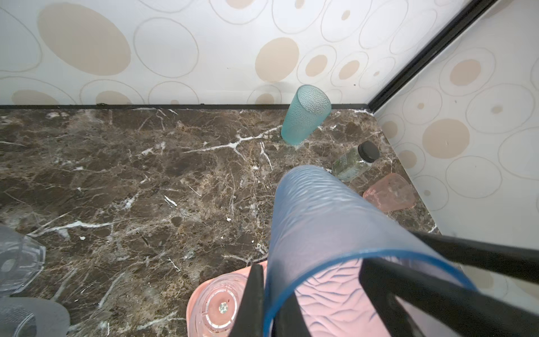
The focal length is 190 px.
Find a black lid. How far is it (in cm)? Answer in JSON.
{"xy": [367, 150], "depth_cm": 38.3}
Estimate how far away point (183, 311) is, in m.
0.269
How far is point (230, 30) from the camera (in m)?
0.345
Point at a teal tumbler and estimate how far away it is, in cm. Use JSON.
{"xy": [296, 129], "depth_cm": 41.0}
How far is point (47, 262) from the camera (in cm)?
24.7
